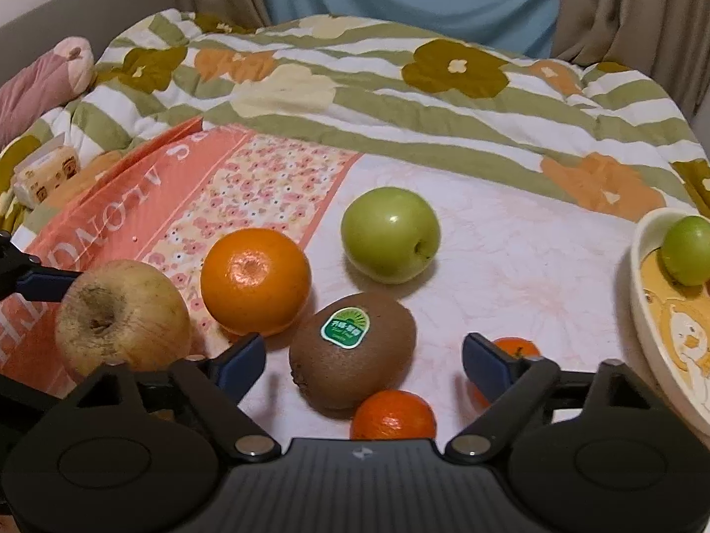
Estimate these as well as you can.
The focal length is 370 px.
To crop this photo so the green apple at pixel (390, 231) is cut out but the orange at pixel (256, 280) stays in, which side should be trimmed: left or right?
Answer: Right.
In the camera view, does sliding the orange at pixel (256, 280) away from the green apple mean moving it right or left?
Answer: Left.
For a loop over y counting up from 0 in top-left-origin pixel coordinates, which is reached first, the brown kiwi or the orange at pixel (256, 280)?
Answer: The orange.
